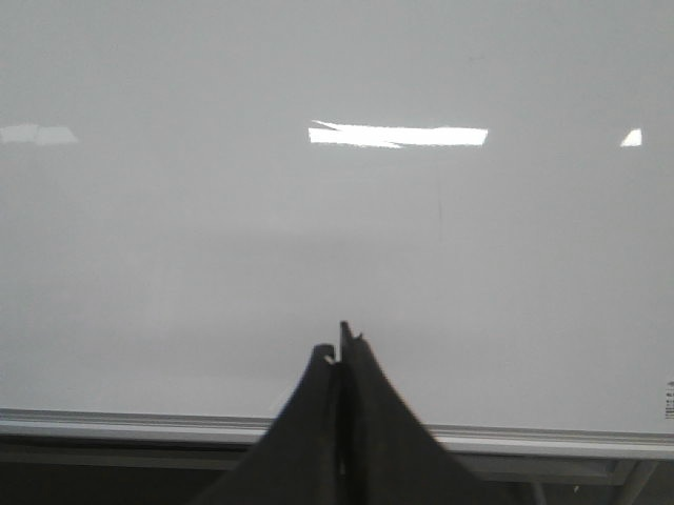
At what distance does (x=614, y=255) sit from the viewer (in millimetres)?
352

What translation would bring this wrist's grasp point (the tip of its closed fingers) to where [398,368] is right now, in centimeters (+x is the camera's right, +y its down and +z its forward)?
(4.3, 5.9, 24.9)

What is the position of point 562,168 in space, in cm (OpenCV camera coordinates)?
(15.1, -4.7, 34.4)

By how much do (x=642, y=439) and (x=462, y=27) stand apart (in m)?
0.320

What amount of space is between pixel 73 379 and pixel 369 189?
0.250m

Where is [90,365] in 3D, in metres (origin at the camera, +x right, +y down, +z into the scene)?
(-0.173, 0.089, 0.372)

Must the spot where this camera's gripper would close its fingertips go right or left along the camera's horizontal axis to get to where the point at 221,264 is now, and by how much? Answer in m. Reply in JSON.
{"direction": "left", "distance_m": 0.080}

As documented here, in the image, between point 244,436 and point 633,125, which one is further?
point 244,436

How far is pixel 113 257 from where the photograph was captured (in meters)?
0.360

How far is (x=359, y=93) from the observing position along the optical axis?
0.341 m

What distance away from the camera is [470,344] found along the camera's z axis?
1.192 feet

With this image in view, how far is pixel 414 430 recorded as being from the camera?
0.255ft

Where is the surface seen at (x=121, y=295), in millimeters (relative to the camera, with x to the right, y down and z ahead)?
(-148, 38, 363)

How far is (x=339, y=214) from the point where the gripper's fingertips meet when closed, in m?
0.239

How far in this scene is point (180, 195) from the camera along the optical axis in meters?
0.352

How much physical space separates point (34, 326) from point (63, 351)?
27 millimetres

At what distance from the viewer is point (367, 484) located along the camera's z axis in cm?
6.5

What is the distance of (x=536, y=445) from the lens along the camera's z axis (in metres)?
0.372

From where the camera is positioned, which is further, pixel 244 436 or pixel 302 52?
pixel 244 436

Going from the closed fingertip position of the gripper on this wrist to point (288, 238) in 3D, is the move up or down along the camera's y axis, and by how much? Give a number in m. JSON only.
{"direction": "up", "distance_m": 0.033}

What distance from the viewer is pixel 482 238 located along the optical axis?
0.352m

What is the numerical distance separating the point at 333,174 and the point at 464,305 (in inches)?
5.05

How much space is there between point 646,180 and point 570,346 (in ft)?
0.401

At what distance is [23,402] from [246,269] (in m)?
0.192
